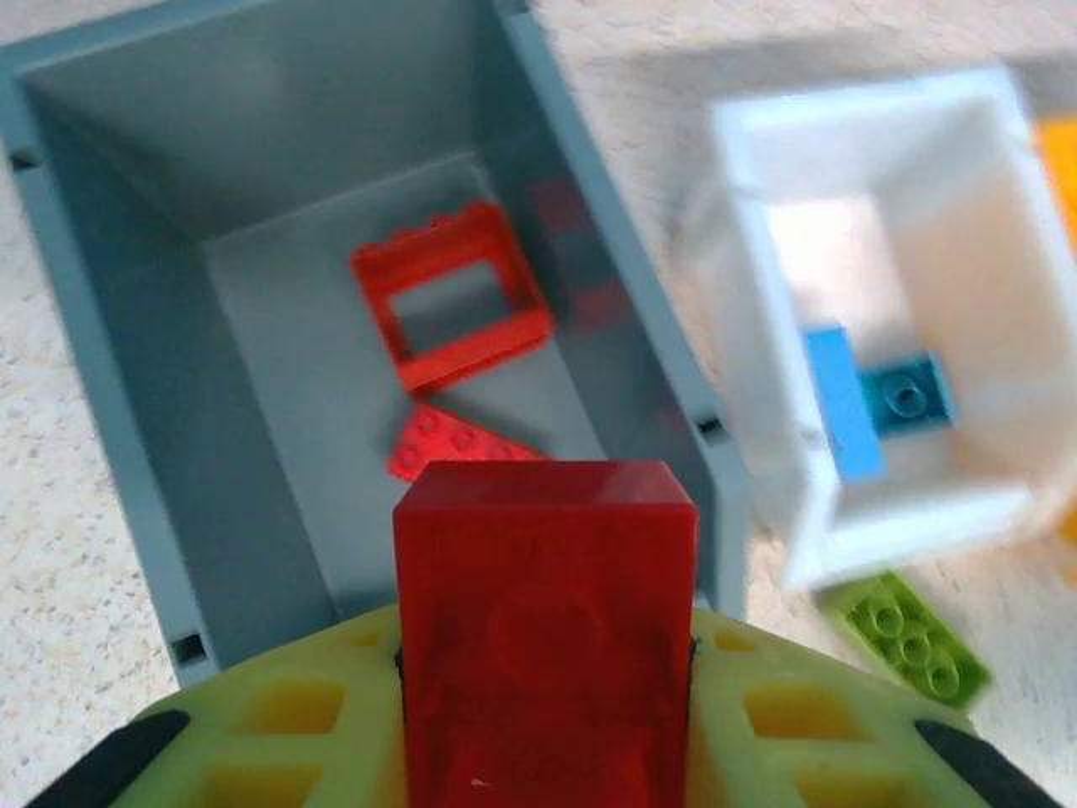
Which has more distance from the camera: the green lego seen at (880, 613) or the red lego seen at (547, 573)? green lego
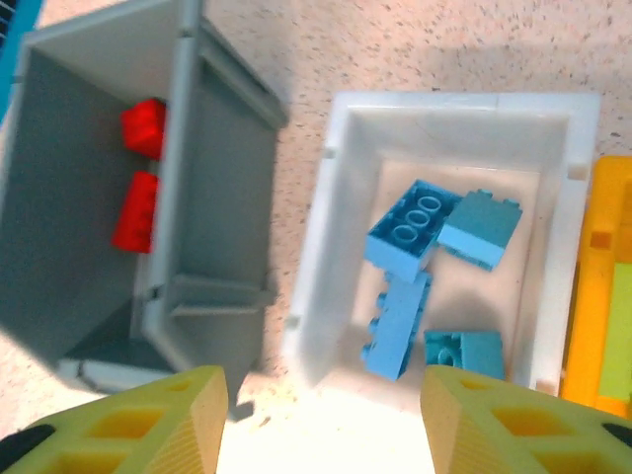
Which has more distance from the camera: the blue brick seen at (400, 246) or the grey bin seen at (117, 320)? grey bin
